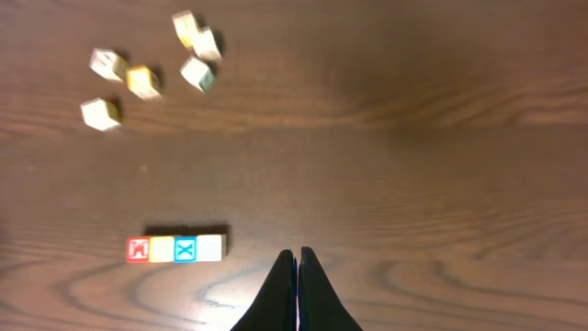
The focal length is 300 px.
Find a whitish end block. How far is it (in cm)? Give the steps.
Position in the image: (211, 243)
Edges: (197, 248), (225, 248)
Size in the image = 225 − 197 = 28 px
Real size ≈ 3.6 cm
Distance = focal length × real size / size in the image = 300 × 3.6 / 28 = 38.6 cm
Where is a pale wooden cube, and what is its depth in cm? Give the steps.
Position in the image: (101, 114)
Edges: (96, 99), (105, 129)
Size in the image = √((105 − 96)² + (129 − 99)²) = 31 px
Real size ≈ 4.3 cm
Distance = focal length × real size / size in the image = 300 × 4.3 / 31 = 41.6 cm
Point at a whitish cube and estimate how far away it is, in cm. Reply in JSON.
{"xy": [185, 21], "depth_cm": 42.9}
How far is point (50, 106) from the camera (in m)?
0.450
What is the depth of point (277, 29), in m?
0.451
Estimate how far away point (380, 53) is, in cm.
43.4
